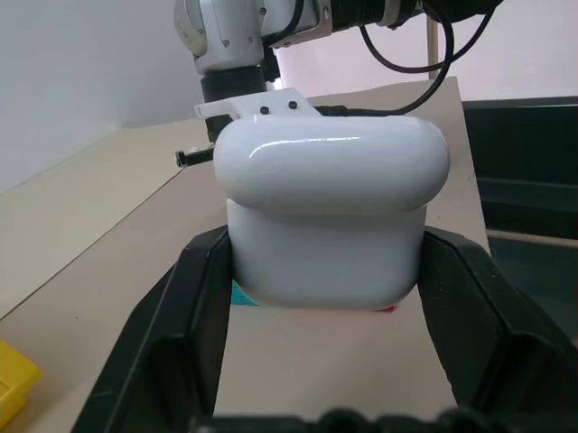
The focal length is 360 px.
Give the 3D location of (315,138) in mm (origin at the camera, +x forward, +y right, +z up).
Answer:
(70, 5, 16)

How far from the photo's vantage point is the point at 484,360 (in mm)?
63

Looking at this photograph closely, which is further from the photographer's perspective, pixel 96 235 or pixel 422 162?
pixel 96 235

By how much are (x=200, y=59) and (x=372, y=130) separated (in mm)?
207

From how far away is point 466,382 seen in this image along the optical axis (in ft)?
0.226

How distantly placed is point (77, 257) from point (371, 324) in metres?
0.313

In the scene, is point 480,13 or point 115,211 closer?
point 480,13

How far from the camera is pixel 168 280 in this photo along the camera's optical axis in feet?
0.236

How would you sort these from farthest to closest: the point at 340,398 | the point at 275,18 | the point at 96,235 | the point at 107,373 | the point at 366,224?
the point at 96,235, the point at 275,18, the point at 340,398, the point at 366,224, the point at 107,373

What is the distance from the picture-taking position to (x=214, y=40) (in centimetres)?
22.9

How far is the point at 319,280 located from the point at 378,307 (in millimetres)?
17

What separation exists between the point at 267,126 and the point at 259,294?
4.3cm

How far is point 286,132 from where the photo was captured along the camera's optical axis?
7.2 centimetres

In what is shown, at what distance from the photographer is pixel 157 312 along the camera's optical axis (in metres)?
0.064

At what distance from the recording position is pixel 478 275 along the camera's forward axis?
0.068 meters

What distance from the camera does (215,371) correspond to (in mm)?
76

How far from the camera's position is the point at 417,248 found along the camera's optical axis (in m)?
0.088

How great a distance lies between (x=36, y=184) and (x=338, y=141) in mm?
740

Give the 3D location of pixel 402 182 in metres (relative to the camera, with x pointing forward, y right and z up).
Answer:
(0.069, 0.022, 0.007)

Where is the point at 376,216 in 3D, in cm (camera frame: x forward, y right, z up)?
(8.2, 2.0, 0.0)

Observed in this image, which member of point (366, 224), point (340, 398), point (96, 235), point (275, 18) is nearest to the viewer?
point (366, 224)

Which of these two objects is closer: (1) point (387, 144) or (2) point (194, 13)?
(1) point (387, 144)
